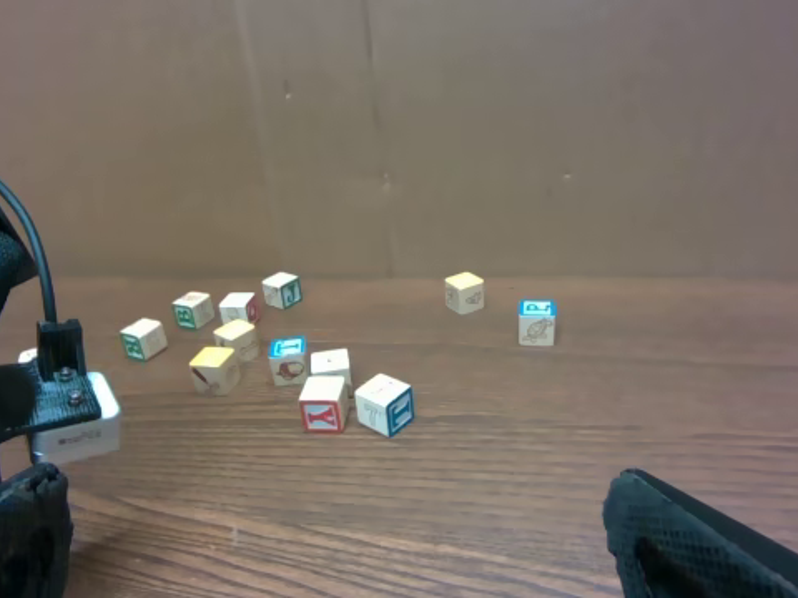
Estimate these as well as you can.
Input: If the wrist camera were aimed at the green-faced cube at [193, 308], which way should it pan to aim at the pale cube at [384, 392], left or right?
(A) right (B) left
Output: (A)
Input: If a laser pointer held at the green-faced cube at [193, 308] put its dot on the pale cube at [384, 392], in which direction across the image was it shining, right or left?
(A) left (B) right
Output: (B)
